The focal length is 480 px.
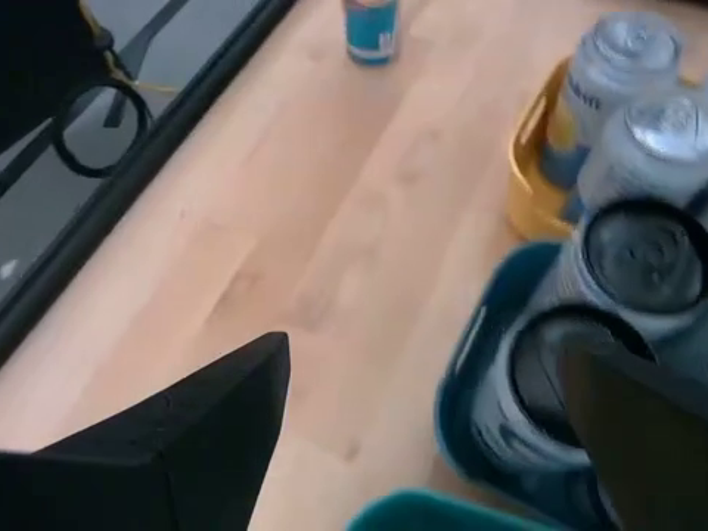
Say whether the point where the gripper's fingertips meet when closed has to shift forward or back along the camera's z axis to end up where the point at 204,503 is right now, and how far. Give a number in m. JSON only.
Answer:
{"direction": "back", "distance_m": 0.039}

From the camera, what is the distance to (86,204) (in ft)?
1.293

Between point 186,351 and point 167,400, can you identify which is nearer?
point 167,400

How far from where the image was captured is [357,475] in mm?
299

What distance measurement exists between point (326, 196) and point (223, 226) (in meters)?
0.086

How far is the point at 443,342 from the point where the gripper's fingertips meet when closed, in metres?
0.230

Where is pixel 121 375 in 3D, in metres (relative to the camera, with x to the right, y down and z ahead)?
(-0.161, 0.077, 0.344)

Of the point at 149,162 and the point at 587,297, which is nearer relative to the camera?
the point at 587,297

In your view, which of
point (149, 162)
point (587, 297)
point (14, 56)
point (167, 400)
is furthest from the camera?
point (14, 56)

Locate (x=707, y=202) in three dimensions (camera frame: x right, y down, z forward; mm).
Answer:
(218, -39, 277)

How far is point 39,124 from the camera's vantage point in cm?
139.2

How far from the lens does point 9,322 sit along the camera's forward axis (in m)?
0.355

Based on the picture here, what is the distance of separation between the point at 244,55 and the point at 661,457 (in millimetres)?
485

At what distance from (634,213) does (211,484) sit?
0.187m

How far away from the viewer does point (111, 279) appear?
0.378 meters

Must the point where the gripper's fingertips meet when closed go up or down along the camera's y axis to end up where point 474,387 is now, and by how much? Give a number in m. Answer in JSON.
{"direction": "down", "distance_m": 0.044}

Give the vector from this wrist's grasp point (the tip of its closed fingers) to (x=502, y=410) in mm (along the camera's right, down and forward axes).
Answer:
(37, 34, 66)

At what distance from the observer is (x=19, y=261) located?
4.577ft

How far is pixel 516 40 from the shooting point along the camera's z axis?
0.459 meters

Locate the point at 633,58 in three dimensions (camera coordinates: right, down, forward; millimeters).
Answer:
(167, -124, 271)

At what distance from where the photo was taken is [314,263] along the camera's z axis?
0.369 meters

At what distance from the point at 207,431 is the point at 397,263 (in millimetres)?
299

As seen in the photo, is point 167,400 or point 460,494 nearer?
point 167,400

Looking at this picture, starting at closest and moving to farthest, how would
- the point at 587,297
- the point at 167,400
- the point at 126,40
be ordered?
the point at 167,400 < the point at 587,297 < the point at 126,40

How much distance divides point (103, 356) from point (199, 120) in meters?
0.220

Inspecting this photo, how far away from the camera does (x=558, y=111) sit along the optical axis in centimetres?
32.6

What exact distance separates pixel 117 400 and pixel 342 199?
0.218 meters
